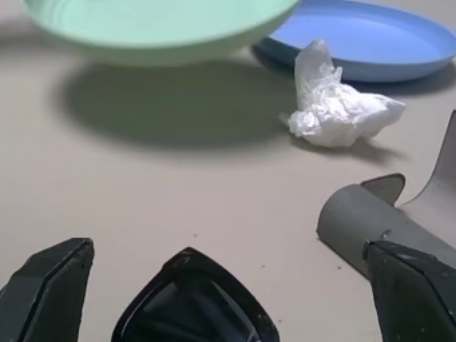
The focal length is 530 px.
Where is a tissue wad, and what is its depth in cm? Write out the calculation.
Pixel: (336, 115)
Opposite edges: (295, 78), (372, 137)
Span in pixels = √((372 - 295)² + (137 - 78)²) = 97 px
True span ≈ 6.0 cm
Distance from the camera = focal length × true span / span in pixels = 530 × 6.0 / 97 = 32.8 cm
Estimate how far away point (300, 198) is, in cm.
28.1
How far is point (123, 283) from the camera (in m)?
0.22
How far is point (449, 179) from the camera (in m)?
0.27
